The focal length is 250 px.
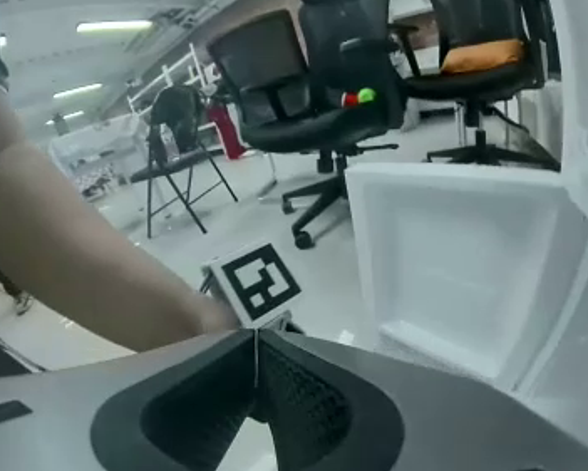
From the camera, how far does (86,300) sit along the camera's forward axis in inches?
6.25

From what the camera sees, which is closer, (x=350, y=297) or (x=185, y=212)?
(x=350, y=297)

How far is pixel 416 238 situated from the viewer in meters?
0.358

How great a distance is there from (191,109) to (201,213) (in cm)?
66.7

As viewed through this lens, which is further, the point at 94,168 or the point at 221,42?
the point at 94,168

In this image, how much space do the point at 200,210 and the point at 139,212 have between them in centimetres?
92.0

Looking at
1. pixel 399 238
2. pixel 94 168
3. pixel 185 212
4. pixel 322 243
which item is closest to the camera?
pixel 399 238

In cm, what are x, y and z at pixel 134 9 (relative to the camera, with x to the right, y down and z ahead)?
(-223.2, -320.7, 236.5)

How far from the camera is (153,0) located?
7.700 ft

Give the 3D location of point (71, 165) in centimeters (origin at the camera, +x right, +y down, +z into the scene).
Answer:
(-130.4, -38.5, 112.9)

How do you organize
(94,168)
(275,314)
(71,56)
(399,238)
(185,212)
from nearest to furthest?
1. (275,314)
2. (399,238)
3. (94,168)
4. (185,212)
5. (71,56)

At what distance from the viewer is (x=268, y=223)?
121.4 centimetres

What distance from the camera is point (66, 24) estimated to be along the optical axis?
1.920 metres

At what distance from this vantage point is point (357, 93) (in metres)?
0.982

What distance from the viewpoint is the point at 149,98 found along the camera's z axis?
4127mm

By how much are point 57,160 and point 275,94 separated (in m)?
1.291

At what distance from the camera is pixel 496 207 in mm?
240

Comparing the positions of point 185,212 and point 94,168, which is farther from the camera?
point 185,212

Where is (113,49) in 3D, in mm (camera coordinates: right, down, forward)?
(-3186, -3264, 3127)

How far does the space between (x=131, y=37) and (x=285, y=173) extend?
4.144m

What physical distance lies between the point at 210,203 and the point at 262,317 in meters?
1.694

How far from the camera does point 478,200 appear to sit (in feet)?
0.830

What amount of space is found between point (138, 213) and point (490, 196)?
2.467 meters
